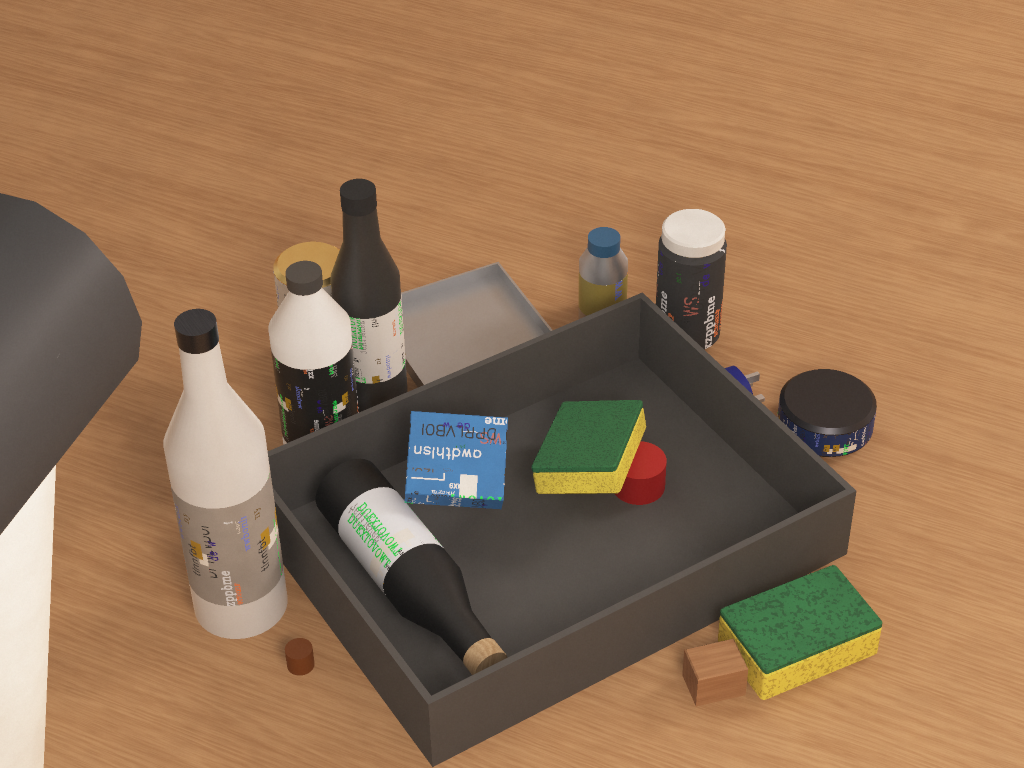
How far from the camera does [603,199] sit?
6.465 feet

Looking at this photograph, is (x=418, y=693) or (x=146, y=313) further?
(x=146, y=313)

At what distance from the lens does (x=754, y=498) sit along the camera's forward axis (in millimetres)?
1648

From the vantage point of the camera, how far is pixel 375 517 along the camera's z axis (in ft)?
5.105

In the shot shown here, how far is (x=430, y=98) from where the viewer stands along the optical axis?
211.1cm

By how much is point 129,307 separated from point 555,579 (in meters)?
0.812

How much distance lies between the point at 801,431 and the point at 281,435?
459 mm

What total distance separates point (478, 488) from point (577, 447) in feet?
0.327

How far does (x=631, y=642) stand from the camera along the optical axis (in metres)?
1.499

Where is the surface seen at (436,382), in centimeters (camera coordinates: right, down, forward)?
(-6.5, -0.1, 165.5)

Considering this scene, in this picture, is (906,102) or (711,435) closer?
(711,435)

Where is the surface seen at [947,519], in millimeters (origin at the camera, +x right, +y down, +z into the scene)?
(369, 115, 1630)

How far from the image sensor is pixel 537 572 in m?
1.588

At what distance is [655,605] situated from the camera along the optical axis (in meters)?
1.487

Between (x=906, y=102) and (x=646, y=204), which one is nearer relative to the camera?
(x=646, y=204)

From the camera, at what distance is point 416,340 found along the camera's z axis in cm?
180.7

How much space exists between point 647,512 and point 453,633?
0.234 metres

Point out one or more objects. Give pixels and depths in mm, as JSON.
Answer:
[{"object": "box", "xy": [456, 460], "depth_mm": 1566}, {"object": "cap", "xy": [299, 656], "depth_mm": 1503}]
